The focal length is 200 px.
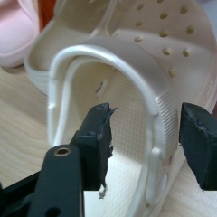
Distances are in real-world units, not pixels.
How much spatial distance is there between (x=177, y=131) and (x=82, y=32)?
0.21m

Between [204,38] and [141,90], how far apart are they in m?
0.09

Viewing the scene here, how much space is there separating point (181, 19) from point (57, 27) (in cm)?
15.0

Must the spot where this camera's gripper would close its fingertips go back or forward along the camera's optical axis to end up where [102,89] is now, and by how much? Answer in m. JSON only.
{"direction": "forward", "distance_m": 0.061}

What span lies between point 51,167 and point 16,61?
28.1 centimetres

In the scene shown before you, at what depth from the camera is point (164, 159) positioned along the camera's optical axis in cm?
10.6

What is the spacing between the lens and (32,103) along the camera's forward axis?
27.2cm

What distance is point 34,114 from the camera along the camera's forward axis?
0.855ft

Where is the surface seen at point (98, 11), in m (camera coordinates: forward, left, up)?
(0.258, 0.013, 0.126)

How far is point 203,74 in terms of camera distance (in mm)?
146

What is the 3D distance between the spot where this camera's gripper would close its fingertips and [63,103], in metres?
0.06

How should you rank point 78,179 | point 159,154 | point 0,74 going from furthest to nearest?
point 0,74, point 159,154, point 78,179

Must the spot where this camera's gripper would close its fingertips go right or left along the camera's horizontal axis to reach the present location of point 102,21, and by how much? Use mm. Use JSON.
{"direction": "left", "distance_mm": 27}

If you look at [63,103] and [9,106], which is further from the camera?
[9,106]

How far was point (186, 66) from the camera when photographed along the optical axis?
0.489 feet

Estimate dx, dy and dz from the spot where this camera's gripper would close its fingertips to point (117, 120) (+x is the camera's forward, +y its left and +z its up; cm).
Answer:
(6.6, 1.3, -0.5)

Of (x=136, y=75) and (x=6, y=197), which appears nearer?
(x=6, y=197)

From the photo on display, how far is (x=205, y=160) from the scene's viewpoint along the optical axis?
71 millimetres

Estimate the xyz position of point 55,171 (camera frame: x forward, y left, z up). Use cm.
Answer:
(6.3, 1.6, -1.9)

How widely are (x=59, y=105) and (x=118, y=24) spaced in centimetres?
10.8

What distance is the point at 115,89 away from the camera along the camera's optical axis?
0.18 m

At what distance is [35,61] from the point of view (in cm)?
22.5

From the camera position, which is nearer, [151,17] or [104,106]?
[104,106]

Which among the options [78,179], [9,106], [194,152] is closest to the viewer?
[78,179]

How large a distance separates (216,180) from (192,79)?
3.54 inches

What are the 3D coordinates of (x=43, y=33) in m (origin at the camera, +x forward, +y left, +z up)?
(0.237, 0.075, 0.087)

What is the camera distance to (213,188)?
2.87 inches
